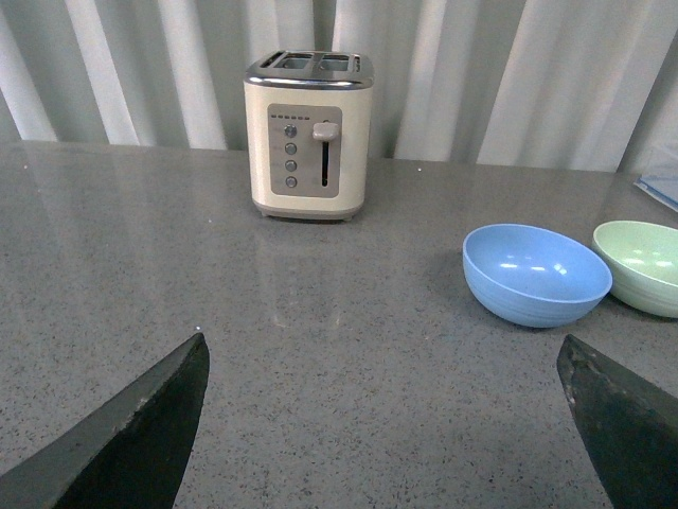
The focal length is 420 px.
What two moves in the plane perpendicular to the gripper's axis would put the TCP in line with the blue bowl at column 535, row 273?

8.0 inches right / 6.7 inches down

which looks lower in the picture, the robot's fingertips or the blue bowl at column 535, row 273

the robot's fingertips

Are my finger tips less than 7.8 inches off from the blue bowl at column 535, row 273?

no

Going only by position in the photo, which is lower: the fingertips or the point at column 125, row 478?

the point at column 125, row 478

